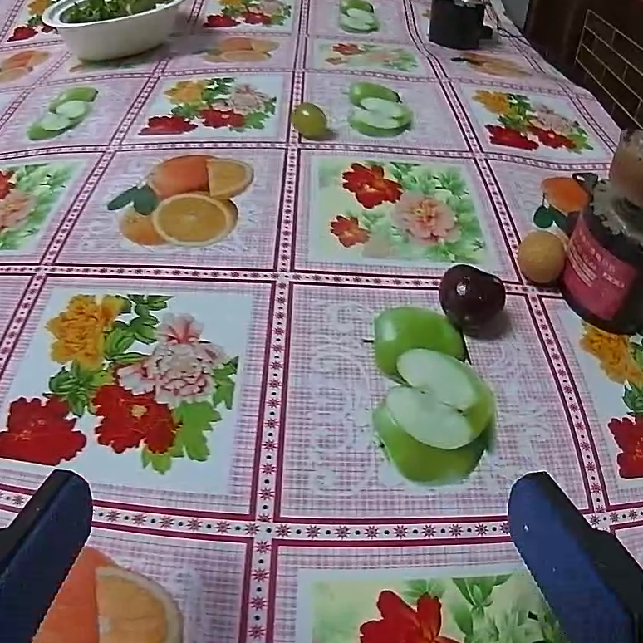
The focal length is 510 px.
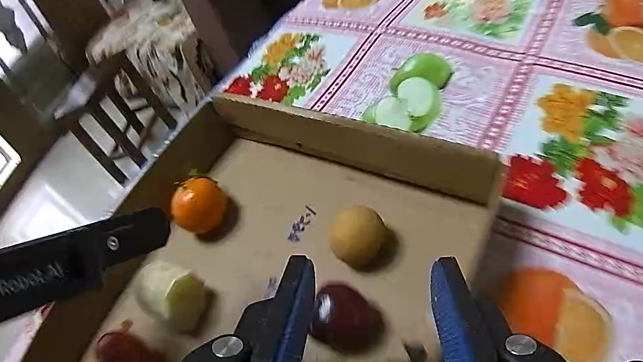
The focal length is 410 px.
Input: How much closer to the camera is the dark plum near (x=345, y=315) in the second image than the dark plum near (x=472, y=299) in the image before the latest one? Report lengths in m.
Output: 0.042 meters
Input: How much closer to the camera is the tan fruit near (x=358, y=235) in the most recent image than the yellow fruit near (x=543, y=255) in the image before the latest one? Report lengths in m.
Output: 0.041 meters
